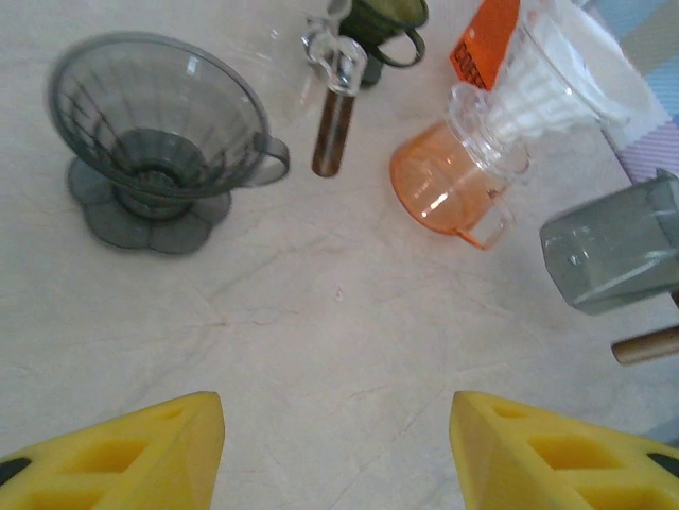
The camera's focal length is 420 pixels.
The vector from the orange dripper near x=451, y=191 to the point at x=584, y=225 has a length of 10.8 centimetres.
From the camera's viewpoint, the farther of the orange dripper near x=451, y=191 and the point at x=86, y=192 is the orange dripper near x=451, y=191.
The camera is separated from the point at x=515, y=359 by 36.2 centimetres.
Along the camera's viewing axis, the point at x=617, y=422 is 38.8 centimetres out.
Of the point at x=310, y=338 and the point at x=297, y=471, the one farther from the camera is the point at x=310, y=338.
From the viewpoint of this photo, the point at x=49, y=491 is 5.7 centimetres away.
The distance between the lens and the point at x=584, y=225 is 33.1 centimetres.
